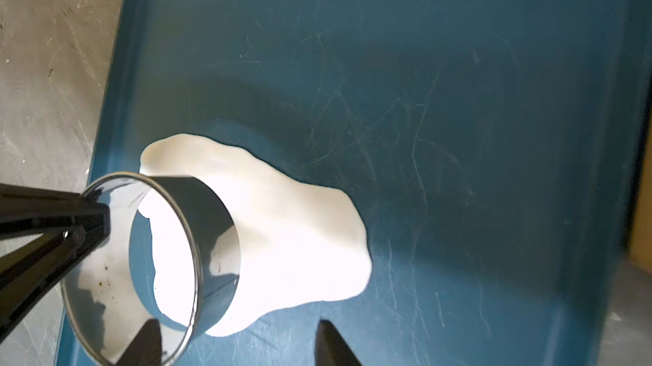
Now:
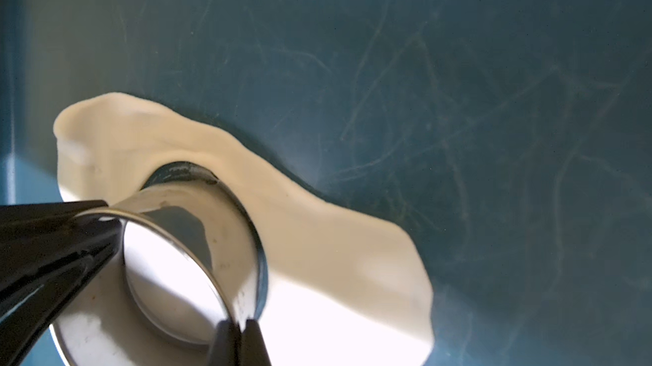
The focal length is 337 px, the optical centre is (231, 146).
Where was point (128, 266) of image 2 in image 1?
hidden
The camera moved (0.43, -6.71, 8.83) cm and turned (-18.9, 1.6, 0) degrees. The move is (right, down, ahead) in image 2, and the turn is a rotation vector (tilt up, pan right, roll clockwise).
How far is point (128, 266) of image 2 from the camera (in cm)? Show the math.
Match in image 1: hidden, so can't triangulate
Depth ≈ 14.1 cm
